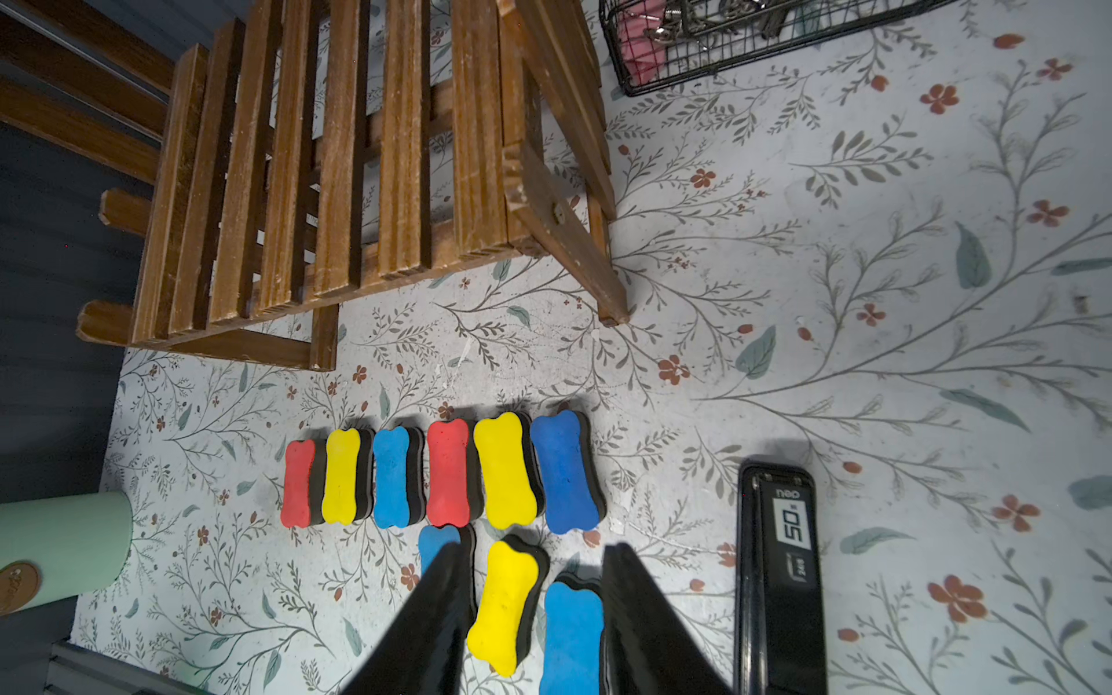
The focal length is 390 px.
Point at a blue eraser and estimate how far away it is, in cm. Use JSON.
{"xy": [558, 432], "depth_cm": 26.2}
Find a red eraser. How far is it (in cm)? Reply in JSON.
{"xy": [453, 459], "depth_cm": 29.1}
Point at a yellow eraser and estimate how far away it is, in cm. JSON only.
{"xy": [500, 435], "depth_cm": 28.1}
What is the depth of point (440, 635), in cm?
7.1
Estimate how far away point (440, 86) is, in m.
0.19
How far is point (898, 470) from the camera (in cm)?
20.6
